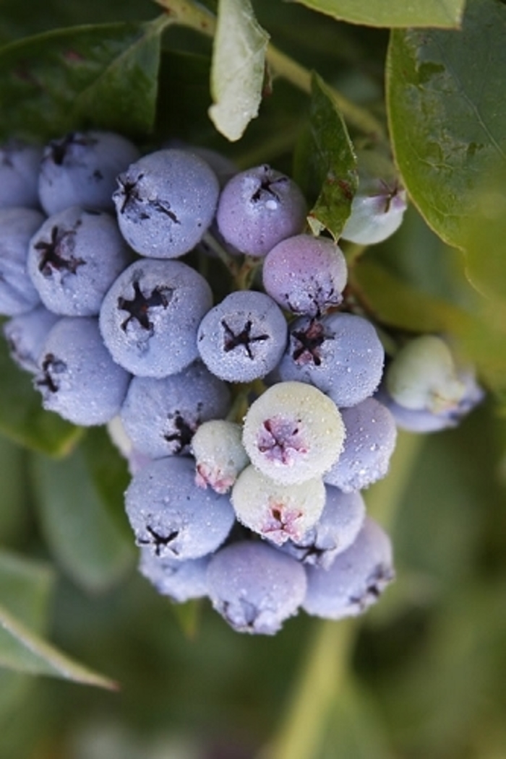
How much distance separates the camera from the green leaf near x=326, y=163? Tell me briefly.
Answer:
20.2 centimetres.
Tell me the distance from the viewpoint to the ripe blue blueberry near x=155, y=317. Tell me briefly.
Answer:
Depth: 19.5 centimetres.
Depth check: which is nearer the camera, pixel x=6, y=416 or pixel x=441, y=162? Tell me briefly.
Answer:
Going with pixel x=441, y=162.
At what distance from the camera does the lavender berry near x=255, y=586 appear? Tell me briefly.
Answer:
Around 20.1 centimetres.
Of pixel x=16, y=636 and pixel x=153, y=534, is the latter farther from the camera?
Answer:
Nope
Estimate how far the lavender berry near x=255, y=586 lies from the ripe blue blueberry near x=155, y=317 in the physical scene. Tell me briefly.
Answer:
Around 3.9 centimetres, point to point.
